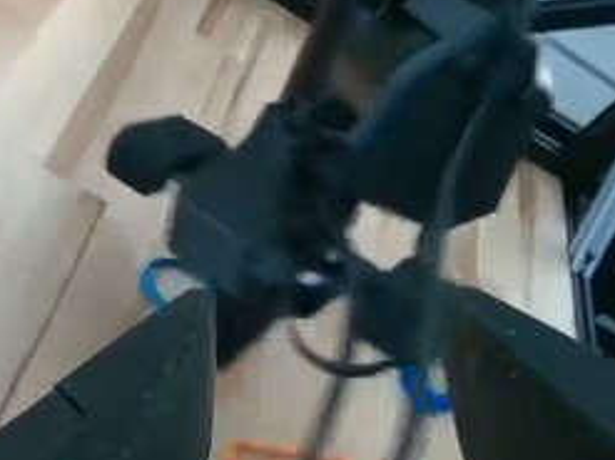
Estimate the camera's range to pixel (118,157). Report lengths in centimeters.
Its depth is about 39.9 cm.
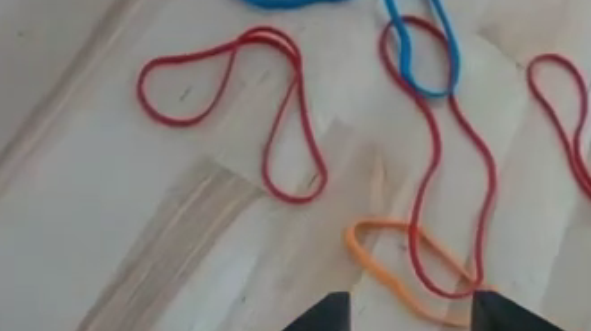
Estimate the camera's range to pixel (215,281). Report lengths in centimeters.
Its depth is about 23.0 cm.
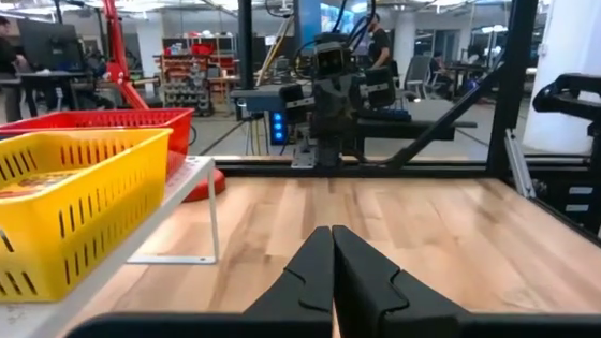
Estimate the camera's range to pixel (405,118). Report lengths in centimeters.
Its depth is about 105.8 cm.
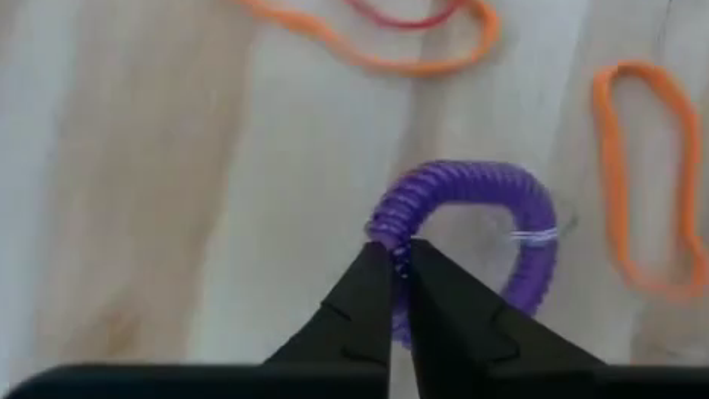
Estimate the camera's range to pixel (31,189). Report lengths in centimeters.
Its depth is about 12.3 cm.
